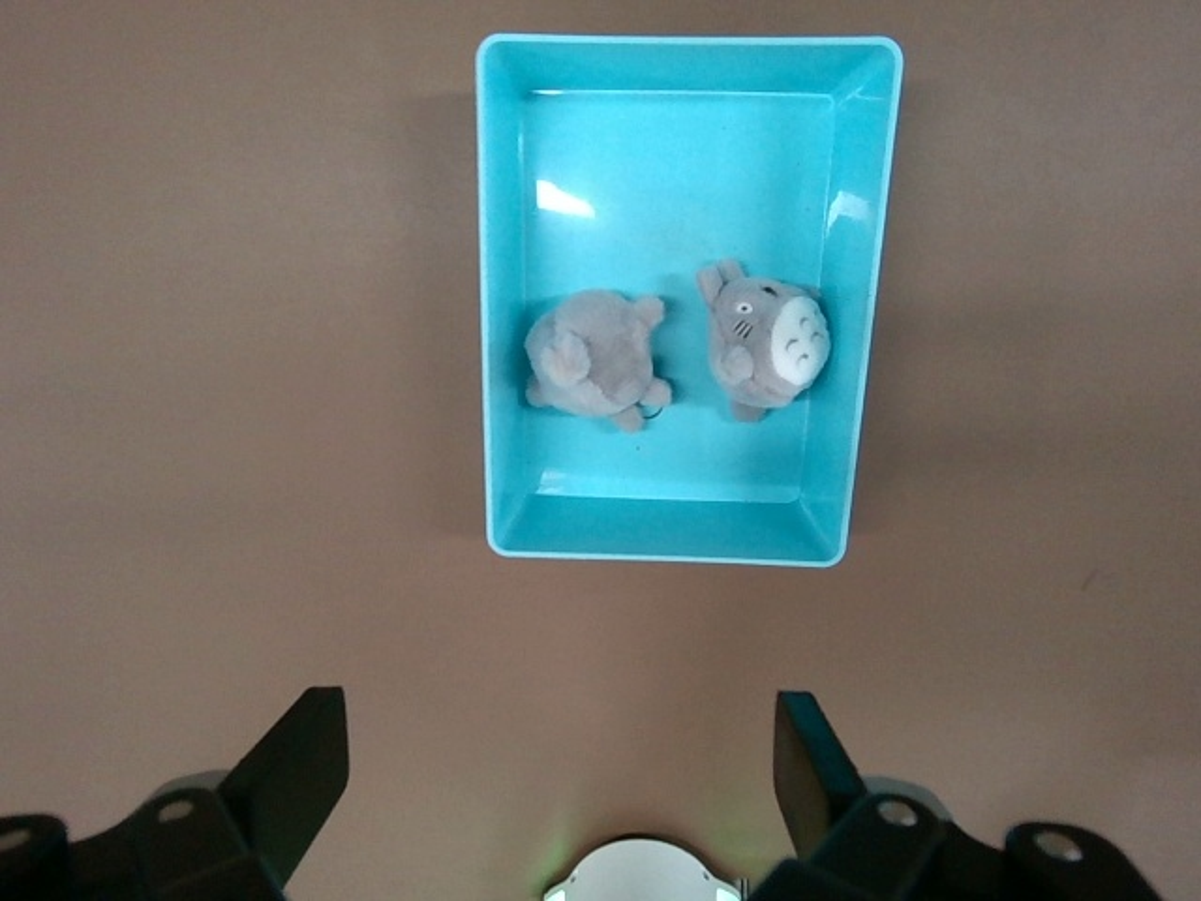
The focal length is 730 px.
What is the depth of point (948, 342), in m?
0.55
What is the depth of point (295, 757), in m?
0.13
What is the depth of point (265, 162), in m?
0.53
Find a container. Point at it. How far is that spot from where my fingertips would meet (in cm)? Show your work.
Where the fingertips would meet: pixel (560, 733), depth ≈ 16.4 cm
Container: pixel (509, 282), depth ≈ 50.7 cm
Forward = object depth − fingertip depth = 50.7 − 16.4 = 34.3 cm
Right of the fingertips ≈ -5.7 cm
Down from the fingertips ≈ -18.5 cm
Straight-line distance = √(forward² + right² + down²) = √(34.3² + (-5.7)² + (-18.5)²) = 39.4 cm
